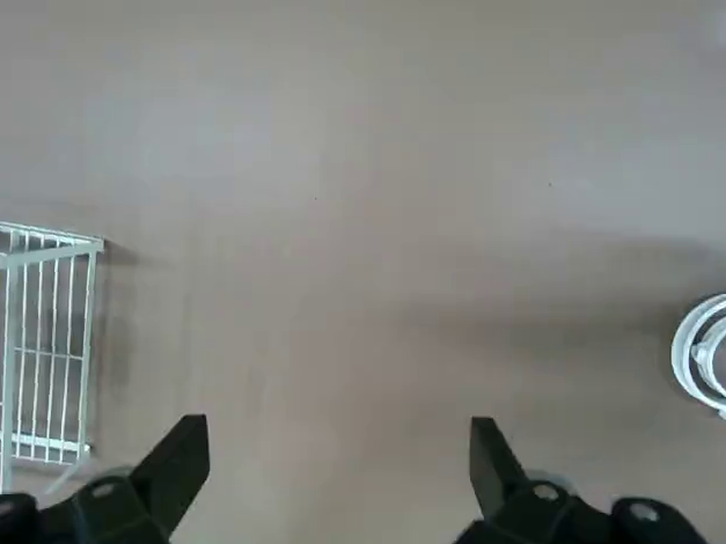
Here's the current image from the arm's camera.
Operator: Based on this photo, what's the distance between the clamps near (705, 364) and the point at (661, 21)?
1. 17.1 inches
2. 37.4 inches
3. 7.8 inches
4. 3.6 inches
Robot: 1. 17.1 inches
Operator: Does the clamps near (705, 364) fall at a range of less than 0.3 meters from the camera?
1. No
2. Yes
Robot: 1. No
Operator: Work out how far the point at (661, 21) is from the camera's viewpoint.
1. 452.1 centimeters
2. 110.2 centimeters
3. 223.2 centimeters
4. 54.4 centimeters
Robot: 4. 54.4 centimeters
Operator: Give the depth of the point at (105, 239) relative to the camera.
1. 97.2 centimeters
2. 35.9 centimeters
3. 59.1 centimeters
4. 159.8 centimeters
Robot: 3. 59.1 centimeters
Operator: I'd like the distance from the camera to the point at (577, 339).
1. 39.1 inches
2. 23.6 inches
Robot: 2. 23.6 inches
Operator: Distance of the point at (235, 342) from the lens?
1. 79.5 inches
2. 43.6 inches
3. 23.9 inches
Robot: 3. 23.9 inches
